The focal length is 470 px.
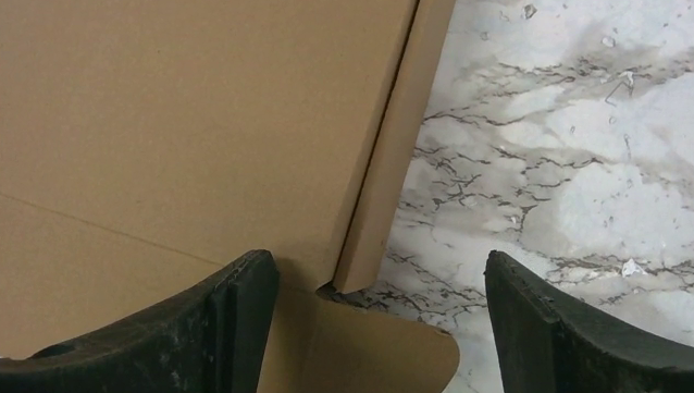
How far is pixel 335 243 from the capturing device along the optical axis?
0.171 m

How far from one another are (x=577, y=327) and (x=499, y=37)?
185 mm

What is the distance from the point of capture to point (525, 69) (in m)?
0.225

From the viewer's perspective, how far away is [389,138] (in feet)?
0.589

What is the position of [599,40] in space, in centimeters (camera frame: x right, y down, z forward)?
(12.3, -7.6, 21.8)

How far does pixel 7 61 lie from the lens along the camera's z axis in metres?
0.215

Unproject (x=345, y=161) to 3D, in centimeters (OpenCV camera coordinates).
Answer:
(0.0, -1.2, 17.0)

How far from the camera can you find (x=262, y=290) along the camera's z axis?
0.453ft

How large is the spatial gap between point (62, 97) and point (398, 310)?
17.1 cm

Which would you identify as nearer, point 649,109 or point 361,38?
point 361,38

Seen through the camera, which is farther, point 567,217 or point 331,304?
point 567,217

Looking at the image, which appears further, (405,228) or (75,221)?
(405,228)

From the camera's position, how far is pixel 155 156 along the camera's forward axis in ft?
0.620

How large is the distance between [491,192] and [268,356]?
12.4 cm

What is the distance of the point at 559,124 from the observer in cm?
21.7

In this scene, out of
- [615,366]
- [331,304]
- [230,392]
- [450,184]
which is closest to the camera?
[615,366]

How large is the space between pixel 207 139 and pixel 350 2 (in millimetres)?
74

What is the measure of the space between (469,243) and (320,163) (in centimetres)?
8.9

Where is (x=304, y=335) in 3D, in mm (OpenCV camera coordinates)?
(-15, 49, 166)

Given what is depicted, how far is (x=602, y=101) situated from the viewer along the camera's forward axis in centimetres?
21.4

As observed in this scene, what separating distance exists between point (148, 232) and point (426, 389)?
0.388ft

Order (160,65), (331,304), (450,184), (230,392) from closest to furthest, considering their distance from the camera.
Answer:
(230,392) < (331,304) < (160,65) < (450,184)

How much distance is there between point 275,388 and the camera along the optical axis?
167 millimetres
